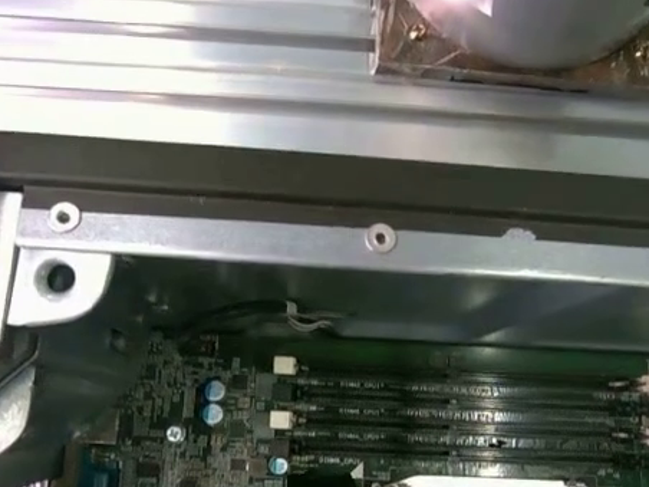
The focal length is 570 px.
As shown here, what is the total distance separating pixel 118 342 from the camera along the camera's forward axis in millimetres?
145

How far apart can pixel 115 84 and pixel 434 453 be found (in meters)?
0.226

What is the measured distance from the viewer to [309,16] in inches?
12.13

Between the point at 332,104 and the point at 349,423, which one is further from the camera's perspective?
the point at 332,104

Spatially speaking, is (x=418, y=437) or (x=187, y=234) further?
(x=418, y=437)

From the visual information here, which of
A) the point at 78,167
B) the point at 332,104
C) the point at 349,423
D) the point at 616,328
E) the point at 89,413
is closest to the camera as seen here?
the point at 78,167

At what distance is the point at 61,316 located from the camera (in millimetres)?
86

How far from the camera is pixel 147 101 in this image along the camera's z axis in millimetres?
279

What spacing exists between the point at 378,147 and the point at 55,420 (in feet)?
0.683

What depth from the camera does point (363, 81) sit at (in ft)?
0.986

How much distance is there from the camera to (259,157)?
0.306 feet

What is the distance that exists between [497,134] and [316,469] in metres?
0.191

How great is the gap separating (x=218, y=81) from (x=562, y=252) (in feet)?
0.752

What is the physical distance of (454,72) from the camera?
30.3 cm

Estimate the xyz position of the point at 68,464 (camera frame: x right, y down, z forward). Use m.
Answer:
(-0.090, 0.078, 0.189)

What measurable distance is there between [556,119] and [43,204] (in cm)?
28.2

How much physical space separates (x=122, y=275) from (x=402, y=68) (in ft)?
0.693

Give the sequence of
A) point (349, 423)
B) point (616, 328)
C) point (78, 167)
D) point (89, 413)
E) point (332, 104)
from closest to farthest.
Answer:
point (78, 167), point (89, 413), point (616, 328), point (349, 423), point (332, 104)

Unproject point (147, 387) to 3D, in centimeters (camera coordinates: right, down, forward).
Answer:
(-7.2, 5.9, 22.5)

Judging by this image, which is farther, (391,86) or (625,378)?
(391,86)

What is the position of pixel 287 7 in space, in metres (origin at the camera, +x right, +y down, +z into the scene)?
(-0.020, -0.124, 0.308)

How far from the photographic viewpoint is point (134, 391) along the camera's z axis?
0.223 metres

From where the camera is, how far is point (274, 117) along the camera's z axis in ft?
0.951
